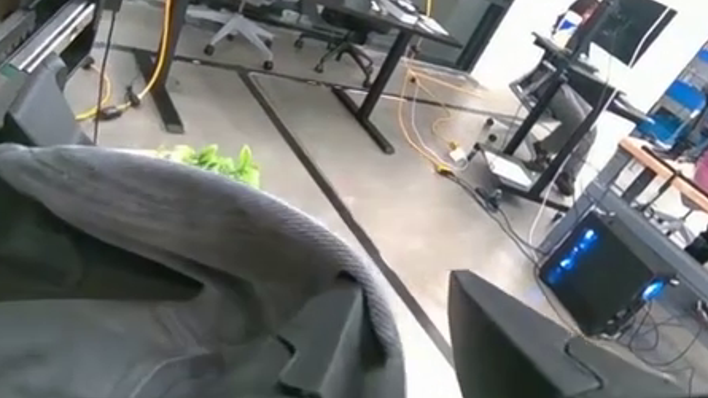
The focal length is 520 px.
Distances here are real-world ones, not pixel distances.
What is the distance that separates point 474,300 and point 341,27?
14.518 ft

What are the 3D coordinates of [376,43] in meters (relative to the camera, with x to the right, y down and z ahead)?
(0.206, -1.419, 4.742)

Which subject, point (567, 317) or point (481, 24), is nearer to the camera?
point (567, 317)

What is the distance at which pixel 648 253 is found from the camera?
251.5 cm

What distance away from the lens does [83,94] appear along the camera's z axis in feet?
7.900

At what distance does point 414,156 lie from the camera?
11.610 ft

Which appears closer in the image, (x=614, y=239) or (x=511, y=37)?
(x=614, y=239)

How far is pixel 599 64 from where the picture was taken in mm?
3242

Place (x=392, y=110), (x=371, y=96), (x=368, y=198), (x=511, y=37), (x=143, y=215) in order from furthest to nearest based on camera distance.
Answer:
(x=511, y=37), (x=392, y=110), (x=371, y=96), (x=368, y=198), (x=143, y=215)

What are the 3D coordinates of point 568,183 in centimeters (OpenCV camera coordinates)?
(152.8, -10.9, 365.3)

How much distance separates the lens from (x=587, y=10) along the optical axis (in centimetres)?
335.8

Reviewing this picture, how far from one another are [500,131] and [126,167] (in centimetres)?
454.3

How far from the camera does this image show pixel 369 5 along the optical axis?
2.755 metres

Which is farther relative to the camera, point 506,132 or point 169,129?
point 506,132

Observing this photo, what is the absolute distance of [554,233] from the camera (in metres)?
3.121

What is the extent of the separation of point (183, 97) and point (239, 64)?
29.21 inches

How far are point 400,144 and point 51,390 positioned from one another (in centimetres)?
351.6

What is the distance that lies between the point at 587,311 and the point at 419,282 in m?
0.963

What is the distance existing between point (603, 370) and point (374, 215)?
8.773ft

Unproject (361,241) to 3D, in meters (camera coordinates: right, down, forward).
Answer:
(0.040, 0.202, 2.499)

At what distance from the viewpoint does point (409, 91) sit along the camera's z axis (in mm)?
4532

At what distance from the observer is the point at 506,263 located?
2.941 metres

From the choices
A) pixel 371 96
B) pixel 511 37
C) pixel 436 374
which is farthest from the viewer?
pixel 511 37
